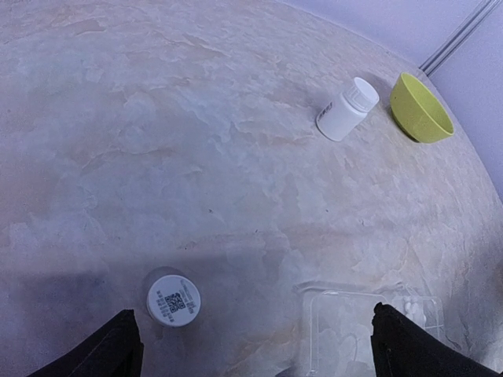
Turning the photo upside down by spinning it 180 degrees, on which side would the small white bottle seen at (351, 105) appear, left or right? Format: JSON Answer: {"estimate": "left"}
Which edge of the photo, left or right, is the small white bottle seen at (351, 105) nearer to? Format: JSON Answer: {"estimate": "right"}
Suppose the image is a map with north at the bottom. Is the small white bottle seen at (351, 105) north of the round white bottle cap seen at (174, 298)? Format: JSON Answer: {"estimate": "no"}
